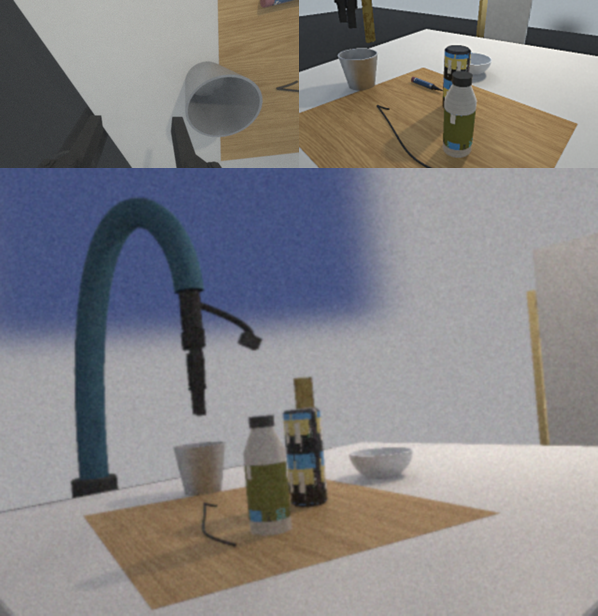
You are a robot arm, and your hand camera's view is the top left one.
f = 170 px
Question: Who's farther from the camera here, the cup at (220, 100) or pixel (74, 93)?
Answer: Pixel (74, 93) is the farther one.

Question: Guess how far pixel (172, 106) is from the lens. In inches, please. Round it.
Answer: The camera is 12 inches from pixel (172, 106).

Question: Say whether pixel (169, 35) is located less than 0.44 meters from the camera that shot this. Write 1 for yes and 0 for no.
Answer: 1

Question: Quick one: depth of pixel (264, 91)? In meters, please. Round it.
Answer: Roughly 0.28 meters.

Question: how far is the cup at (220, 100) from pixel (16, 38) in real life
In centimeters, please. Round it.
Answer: Close to 105 centimeters.

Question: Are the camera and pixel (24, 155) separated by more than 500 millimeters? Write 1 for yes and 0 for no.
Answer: 1

